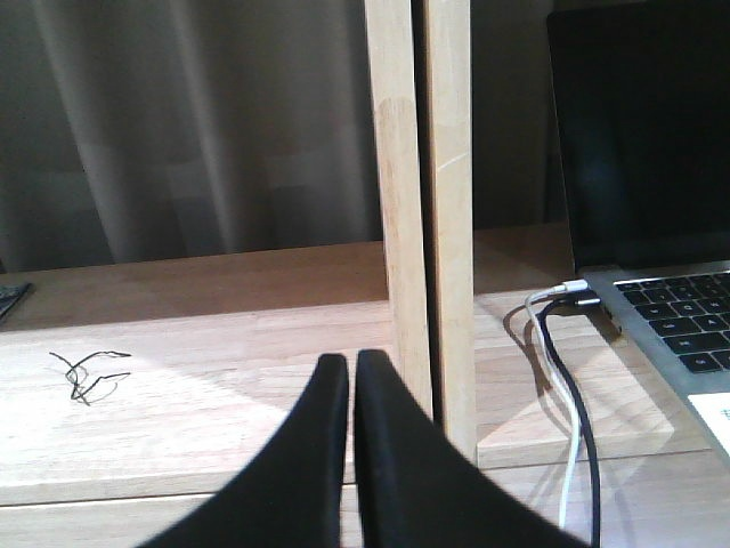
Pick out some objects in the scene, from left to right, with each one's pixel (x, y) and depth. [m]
- thin black wire: [78, 393], 0.411 m
- dark gray curtain: [131, 130], 0.631 m
- light wooden post: [388, 22], 0.230 m
- light wooden post: [446, 22], 0.234 m
- dark gray curtain: [517, 174], 0.636 m
- black cable: [586, 432], 0.322 m
- silver laptop: [642, 89], 0.470 m

